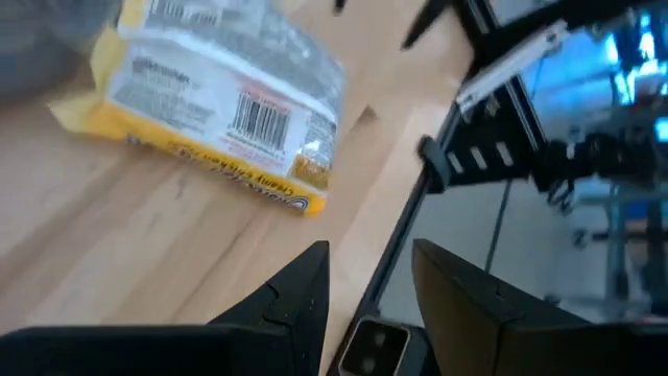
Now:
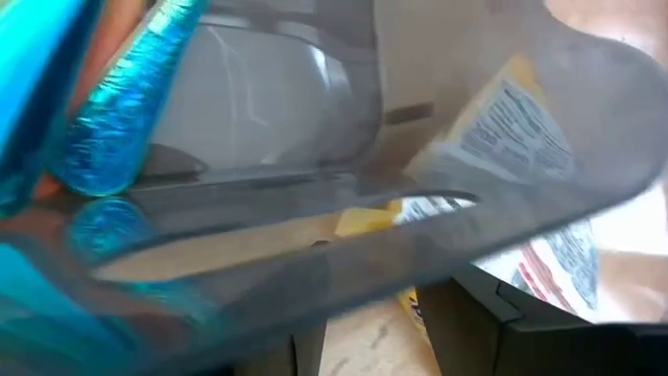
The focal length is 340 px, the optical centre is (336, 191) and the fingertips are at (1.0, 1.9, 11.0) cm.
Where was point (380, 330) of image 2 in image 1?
[179, 183]
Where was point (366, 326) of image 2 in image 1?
[163, 185]
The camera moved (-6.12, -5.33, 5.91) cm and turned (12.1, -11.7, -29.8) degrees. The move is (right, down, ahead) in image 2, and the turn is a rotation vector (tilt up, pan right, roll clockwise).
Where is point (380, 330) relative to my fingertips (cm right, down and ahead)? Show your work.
Match in image 1: (179, 183)
Lens distortion: small
Without the rotation = (179, 183) rotated by (-12.1, 11.7, 29.8) degrees = (260, 195)
Disparity in y = 195 - 330 = -135 px
Pixels from centre = 195 - 191 = 4 px
Depth = (focal length × move down - pixels from centre × move ahead) / disparity = (340 × (-5.33) - 4 × 5.91) / (-135) = (-1812.2 - 23.64) / (-135) = -1835.84 / (-135) = 13.6 cm
Right of the camera = (x - centre x) × depth / focal length = (380 - 336) × 13.6 / 340 = 1.8 cm
Down from the camera = (y - centre y) × depth / focal length = (330 - 191) × 13.6 / 340 = 5.6 cm
Offset = (right, down, depth) - fingertips = (1.8, 5.6, 13.6) - (1.0, 1.9, 11.0) = (0.8, 3.7, 2.6) cm
If I closed now, would that point be between the fingertips? no
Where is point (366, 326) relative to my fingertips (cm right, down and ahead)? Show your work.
Match in image 1: (163, 185)
Lens distortion: small
Without the rotation = (163, 185) rotated by (-12.1, 11.7, 29.8) degrees = (247, 190)
Disparity in y = 190 - 326 = -136 px
Pixels from centre = 190 - 191 = -1 px
Depth = (focal length × move down - pixels from centre × move ahead) / disparity = (340 × (-5.33) - (-1) × 5.91) / (-136) = (-1812.2 - (-5.91)) / (-136) = -1806.29 / (-136) = 13.3 cm
Right of the camera = (x - centre x) × depth / focal length = (366 - 336) × 13.3 / 340 = 1.2 cm
Down from the camera = (y - centre y) × depth / focal length = (326 - 191) × 13.3 / 340 = 5.3 cm
Offset = (right, down, depth) - fingertips = (1.2, 5.3, 13.3) - (1.0, 1.9, 11.0) = (0.2, 3.4, 2.3) cm
If I closed now, would that point be between the fingertips? no
